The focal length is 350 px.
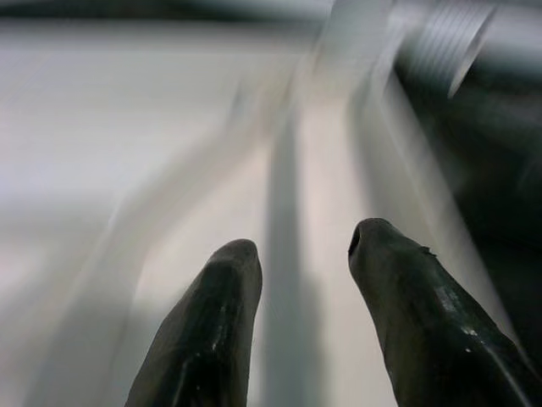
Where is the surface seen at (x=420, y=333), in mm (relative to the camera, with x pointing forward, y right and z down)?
(63, 27, 24)

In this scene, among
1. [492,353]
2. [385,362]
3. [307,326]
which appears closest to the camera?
[492,353]

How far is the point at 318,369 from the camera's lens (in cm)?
10.6

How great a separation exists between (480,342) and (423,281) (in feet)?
0.045

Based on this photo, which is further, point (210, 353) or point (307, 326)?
point (307, 326)

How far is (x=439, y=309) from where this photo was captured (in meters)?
0.062

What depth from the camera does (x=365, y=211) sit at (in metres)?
0.151

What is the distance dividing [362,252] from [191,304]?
45 millimetres

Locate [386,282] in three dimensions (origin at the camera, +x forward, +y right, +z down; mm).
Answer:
(74, 24, 17)

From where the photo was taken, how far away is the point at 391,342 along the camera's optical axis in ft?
0.237

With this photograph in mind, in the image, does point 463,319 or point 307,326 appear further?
point 307,326

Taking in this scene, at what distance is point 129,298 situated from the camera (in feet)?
0.390

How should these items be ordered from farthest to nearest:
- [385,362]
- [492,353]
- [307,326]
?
[307,326]
[385,362]
[492,353]

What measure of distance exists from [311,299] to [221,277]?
58mm

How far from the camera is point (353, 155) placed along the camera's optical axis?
0.175 meters

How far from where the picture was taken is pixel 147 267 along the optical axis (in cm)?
12.8

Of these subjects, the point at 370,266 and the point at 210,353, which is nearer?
the point at 210,353

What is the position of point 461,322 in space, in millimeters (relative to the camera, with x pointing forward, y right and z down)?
(59, 32, 20)

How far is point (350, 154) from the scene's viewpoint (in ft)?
0.575

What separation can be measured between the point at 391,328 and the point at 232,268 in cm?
3.6

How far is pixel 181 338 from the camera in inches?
2.39

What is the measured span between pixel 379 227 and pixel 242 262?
0.123ft

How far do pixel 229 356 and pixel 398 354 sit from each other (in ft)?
0.111
